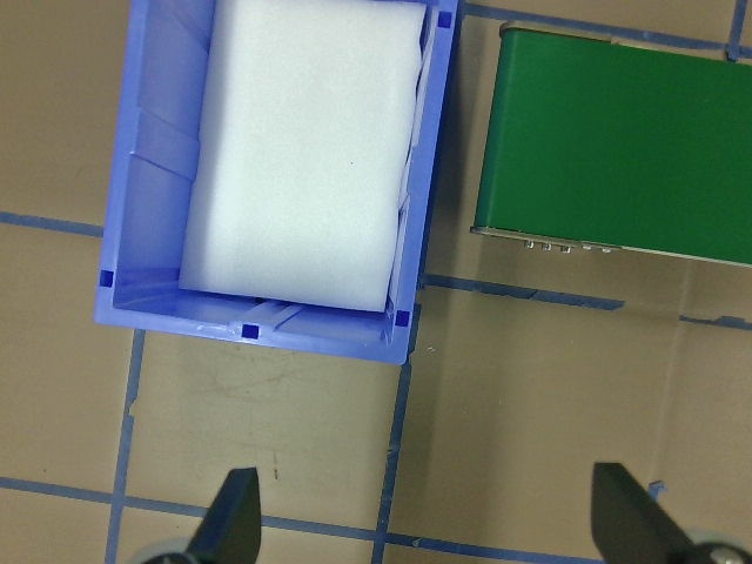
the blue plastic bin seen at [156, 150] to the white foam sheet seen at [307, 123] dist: 12.5 cm
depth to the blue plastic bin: 37.4 cm
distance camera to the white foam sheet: 44.7 cm
